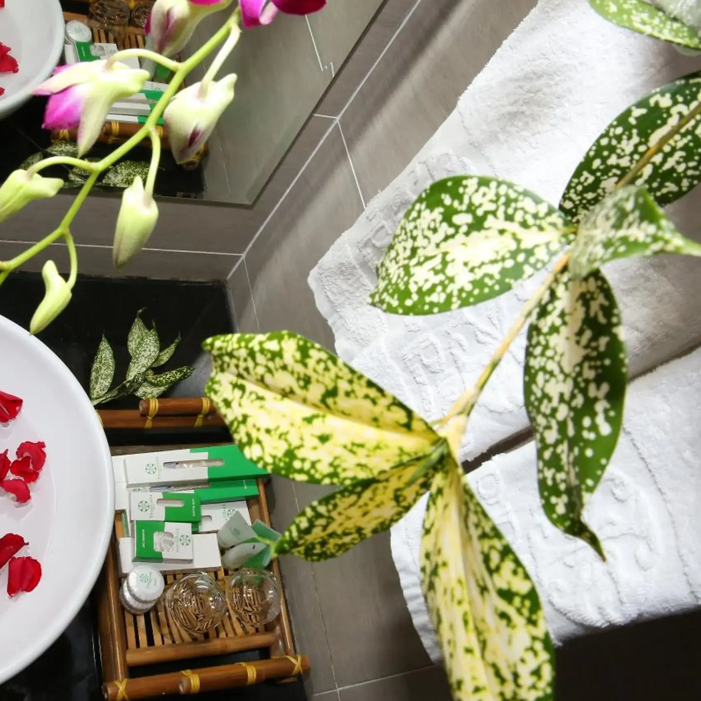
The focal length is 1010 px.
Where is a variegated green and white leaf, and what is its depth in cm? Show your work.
Pixel: (574, 394)
Endpoints: (569, 534), (579, 281)
Span in the image = sqrt((579 - 569)^2 + (534 - 281)^2) = 253 px
Real span: about 11.3 cm
Distance from the camera = focal length * real span / span in the image = 1010 * 11.3 / 253 = 45.1 cm
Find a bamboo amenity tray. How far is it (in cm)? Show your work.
Pixel: (181, 646)
Endpoints: (100, 641), (292, 636)
Span in the image = sqrt((292 - 100)^2 + (641 - 636)^2) = 192 px
Real span: about 18.1 cm
Distance from the camera = focal length * real span / span in the image = 1010 * 18.1 / 192 = 95.2 cm
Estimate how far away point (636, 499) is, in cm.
60.6
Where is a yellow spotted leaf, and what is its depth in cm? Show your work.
Pixel: (309, 410)
Endpoints: (203, 346), (420, 459)
Span in the image = sqrt((420 - 203)^2 + (459 - 346)^2) = 245 px
Real span: about 11.5 cm
Distance from the camera = focal length * real span / span in the image = 1010 * 11.5 / 245 = 47.4 cm
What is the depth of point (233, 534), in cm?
100.1
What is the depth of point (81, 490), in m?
0.883
